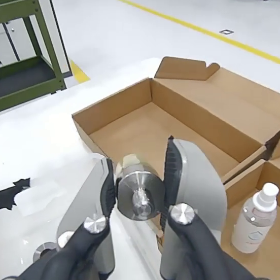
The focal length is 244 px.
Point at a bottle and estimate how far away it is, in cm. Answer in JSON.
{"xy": [254, 221], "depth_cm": 28.1}
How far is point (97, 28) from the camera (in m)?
2.83
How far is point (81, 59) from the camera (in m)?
2.30
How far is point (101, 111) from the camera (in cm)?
55.0
